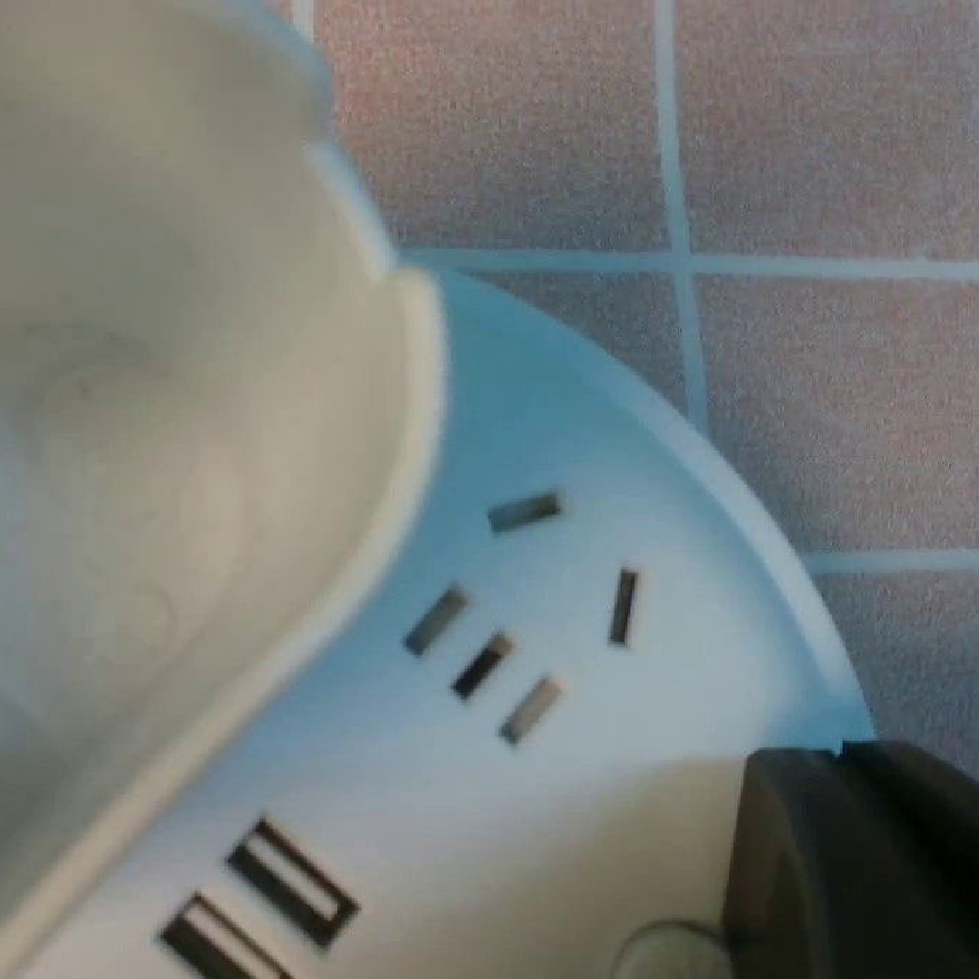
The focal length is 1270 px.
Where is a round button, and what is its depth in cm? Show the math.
Pixel: (672, 975)
Edge pixels: (614, 970), (732, 970)
Apparent span = 732 − 614 = 118 px
Physical span ≈ 1.1 cm
Distance = focal length × physical span ÷ apparent span = 1270 × 1.1 ÷ 118 = 11.8 cm
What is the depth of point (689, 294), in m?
0.156
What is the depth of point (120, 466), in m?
0.111
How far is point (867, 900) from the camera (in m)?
0.092
